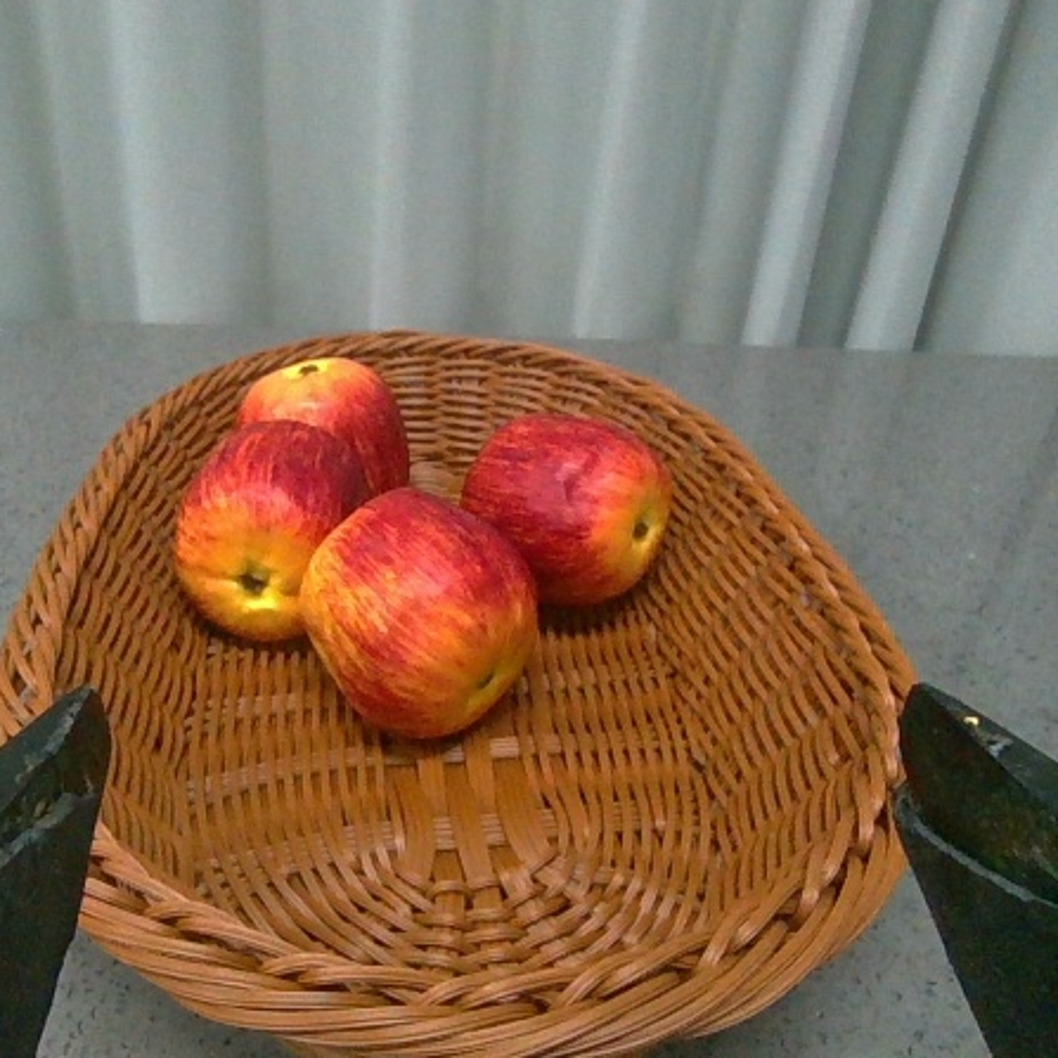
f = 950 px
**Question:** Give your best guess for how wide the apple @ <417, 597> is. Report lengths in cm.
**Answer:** 6.4 centimetres

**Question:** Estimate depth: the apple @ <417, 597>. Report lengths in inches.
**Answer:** 10.3 inches

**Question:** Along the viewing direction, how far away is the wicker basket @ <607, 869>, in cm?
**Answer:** 25.1 centimetres

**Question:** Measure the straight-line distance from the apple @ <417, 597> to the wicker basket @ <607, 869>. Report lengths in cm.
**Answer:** 8.8 centimetres

